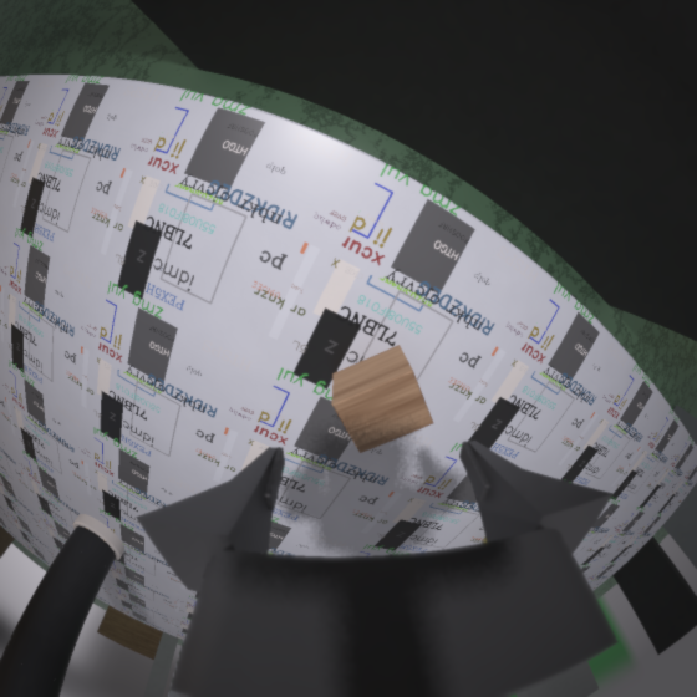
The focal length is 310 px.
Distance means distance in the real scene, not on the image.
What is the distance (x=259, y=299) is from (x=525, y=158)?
0.584 metres

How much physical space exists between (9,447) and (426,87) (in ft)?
3.029

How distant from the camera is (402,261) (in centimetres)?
20.0

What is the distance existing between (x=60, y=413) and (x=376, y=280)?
36.0 centimetres

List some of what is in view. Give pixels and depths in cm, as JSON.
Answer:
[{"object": "block", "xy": [380, 400], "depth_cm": 18.2}]

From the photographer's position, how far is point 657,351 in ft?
3.203

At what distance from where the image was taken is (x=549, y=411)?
9.69 inches

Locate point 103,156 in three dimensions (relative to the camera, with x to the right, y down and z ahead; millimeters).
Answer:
(-194, -152, 160)

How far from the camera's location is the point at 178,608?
39.1 cm

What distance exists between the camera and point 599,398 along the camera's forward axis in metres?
0.246

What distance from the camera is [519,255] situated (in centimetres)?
19.9

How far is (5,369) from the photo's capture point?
21.7 cm

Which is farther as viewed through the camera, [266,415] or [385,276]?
[266,415]

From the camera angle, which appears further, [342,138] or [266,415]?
[342,138]

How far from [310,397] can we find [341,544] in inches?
7.52

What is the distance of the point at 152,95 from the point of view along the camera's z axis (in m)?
0.147

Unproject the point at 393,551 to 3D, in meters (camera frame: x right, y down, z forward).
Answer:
(0.053, 0.235, 0.306)

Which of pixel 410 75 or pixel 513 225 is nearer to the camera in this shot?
pixel 410 75
